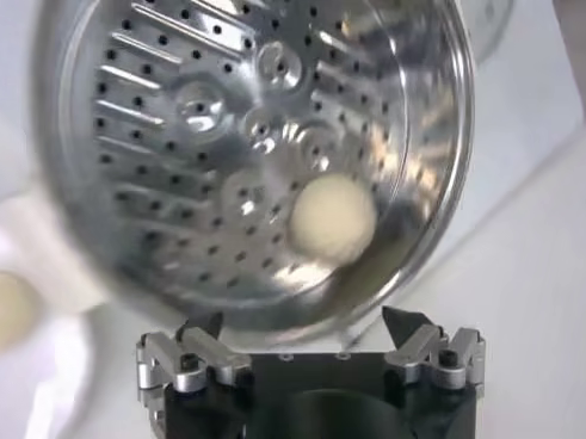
What's the distance from my viewpoint to the surface at x=356, y=134 (inches)? Answer in a sentence.
=> The distance between the camera and the surface at x=356, y=134 comes out to 13.7 in.
What's the depth of the surface at x=377, y=331 in this frame (inches)? Answer in a sentence.
=> The camera sees the surface at x=377, y=331 at a depth of 22.4 in.
Determine the distance from the surface at x=377, y=331 to the surface at x=108, y=334. Use inches. Answer in a sentence.
=> As the crow flies, the surface at x=377, y=331 to the surface at x=108, y=334 is 14.1 in.
What's the distance from my viewpoint to the surface at x=57, y=400 (inches)? Answer in a sentence.
=> The surface at x=57, y=400 is at a depth of 15.9 in.
How far into the scene is the surface at x=549, y=329, counting from the camera (inches)? Answer in a sentence.
=> In camera coordinates, the surface at x=549, y=329 has a depth of 17.2 in.
